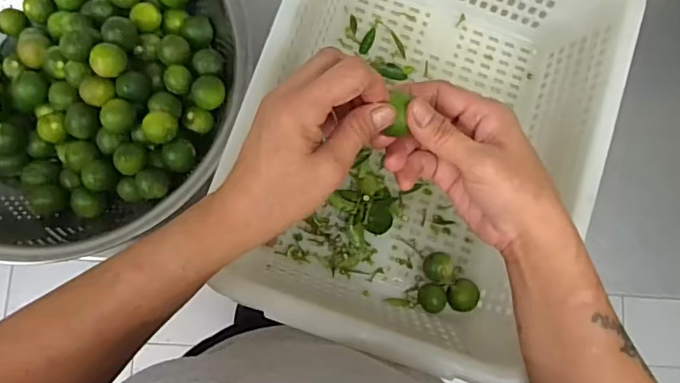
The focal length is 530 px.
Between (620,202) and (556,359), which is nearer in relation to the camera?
(556,359)

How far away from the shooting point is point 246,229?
30.2 cm

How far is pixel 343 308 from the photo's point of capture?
39.6 cm

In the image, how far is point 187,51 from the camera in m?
0.44

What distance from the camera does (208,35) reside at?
45.7 centimetres

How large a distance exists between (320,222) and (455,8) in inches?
9.52

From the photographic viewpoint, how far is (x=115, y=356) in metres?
0.32

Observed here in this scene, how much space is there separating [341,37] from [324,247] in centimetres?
19.5

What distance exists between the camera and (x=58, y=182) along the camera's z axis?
1.467ft

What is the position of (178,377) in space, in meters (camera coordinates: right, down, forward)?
(-0.076, 0.088, 0.253)

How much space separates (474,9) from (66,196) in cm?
40.2

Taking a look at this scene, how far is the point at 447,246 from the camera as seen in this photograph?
0.48 meters

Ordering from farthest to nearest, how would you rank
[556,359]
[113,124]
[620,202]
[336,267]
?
[620,202]
[336,267]
[113,124]
[556,359]

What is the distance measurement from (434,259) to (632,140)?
309 millimetres

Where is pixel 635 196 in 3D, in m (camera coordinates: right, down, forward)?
(0.336, 0.006, 0.609)

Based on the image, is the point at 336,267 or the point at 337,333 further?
the point at 336,267

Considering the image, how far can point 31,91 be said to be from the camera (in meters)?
0.44

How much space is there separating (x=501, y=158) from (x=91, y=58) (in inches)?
12.27

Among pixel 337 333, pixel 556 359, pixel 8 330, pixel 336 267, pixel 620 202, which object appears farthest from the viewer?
pixel 620 202

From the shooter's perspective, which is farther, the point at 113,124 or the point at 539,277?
the point at 113,124

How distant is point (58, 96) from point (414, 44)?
0.32 metres

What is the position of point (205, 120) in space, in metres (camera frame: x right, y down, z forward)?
(-0.111, -0.059, 0.443)

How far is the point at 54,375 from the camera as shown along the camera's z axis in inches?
11.67
